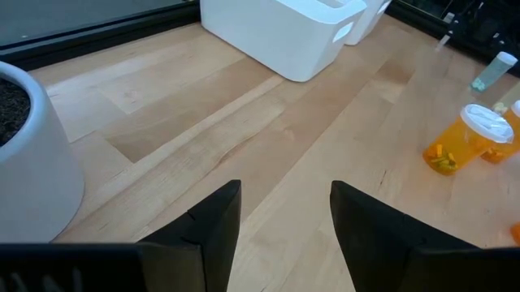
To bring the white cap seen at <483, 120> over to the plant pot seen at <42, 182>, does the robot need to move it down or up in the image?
down
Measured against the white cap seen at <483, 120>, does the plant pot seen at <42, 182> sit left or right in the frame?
left
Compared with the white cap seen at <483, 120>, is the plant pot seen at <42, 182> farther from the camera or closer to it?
closer
